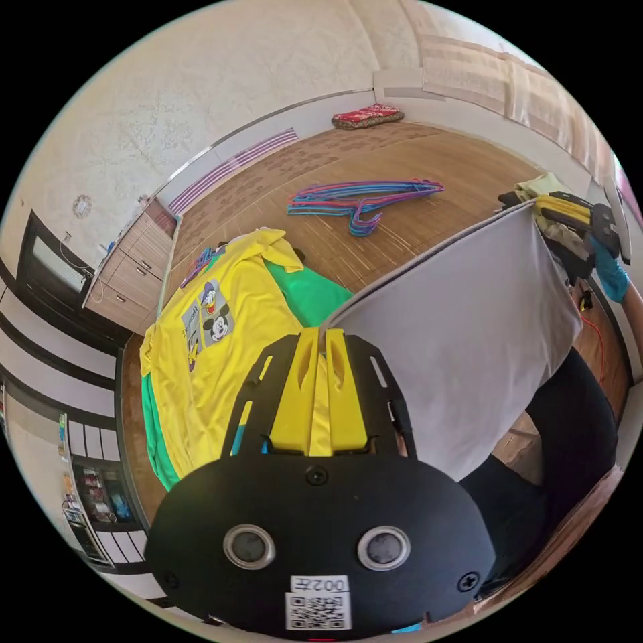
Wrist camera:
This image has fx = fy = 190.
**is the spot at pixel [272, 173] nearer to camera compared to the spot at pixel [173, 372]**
no

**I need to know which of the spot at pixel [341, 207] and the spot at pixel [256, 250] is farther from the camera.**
the spot at pixel [341, 207]

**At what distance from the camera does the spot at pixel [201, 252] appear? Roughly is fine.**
about 756 mm

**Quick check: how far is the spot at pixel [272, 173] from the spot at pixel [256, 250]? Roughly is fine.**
about 1005 mm

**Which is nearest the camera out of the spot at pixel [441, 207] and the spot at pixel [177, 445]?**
the spot at pixel [177, 445]

